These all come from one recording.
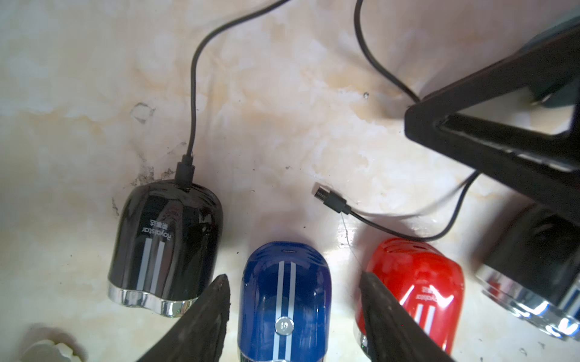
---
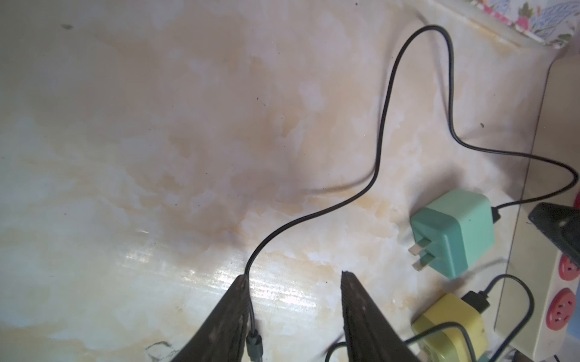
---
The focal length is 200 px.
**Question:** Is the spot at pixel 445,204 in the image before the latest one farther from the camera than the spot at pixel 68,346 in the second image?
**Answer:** yes

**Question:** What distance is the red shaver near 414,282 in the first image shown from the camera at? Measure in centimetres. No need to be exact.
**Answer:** 11 centimeters

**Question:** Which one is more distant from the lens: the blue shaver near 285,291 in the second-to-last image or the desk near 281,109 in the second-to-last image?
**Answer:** the desk

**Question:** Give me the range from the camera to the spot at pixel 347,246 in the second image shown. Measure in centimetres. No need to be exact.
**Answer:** 14 centimeters

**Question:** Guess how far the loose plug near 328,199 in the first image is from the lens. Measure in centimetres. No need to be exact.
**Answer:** 13 centimeters

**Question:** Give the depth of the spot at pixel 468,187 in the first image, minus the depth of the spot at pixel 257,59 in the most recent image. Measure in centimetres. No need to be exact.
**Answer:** 3 centimeters

